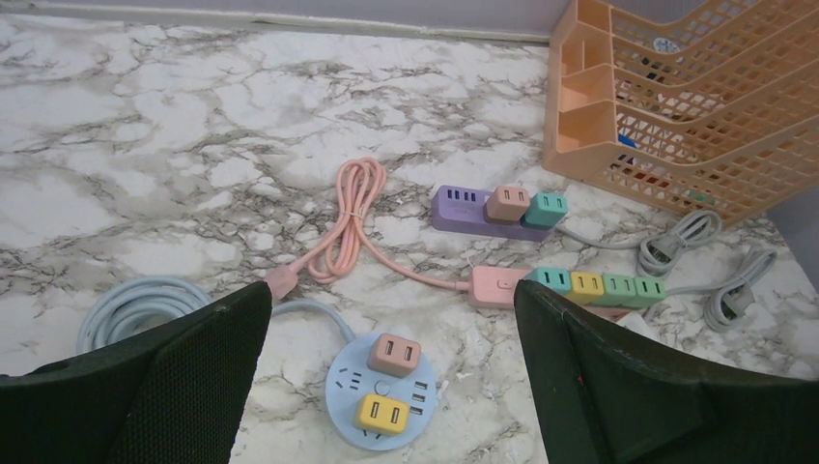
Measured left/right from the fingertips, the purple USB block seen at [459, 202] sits 3 inches to the right.
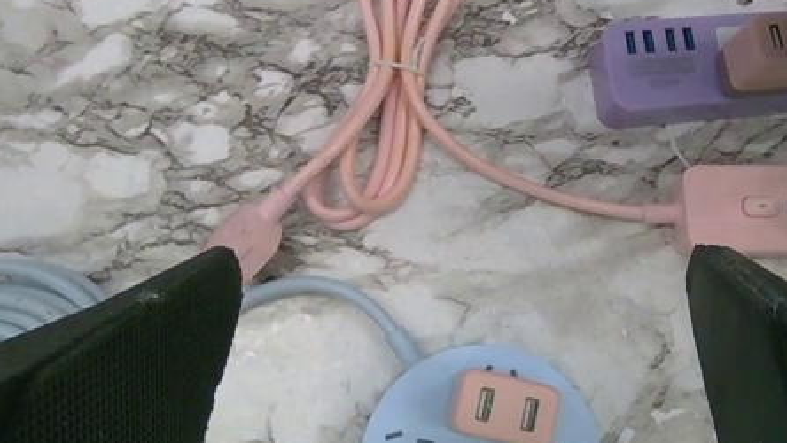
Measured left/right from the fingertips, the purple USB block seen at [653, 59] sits 3 inches to the right.
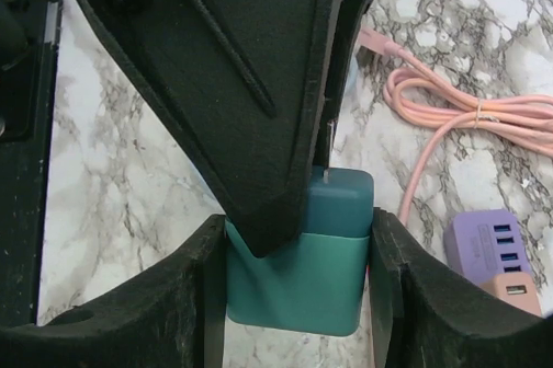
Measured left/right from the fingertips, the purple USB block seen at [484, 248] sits 5 inches to the right.
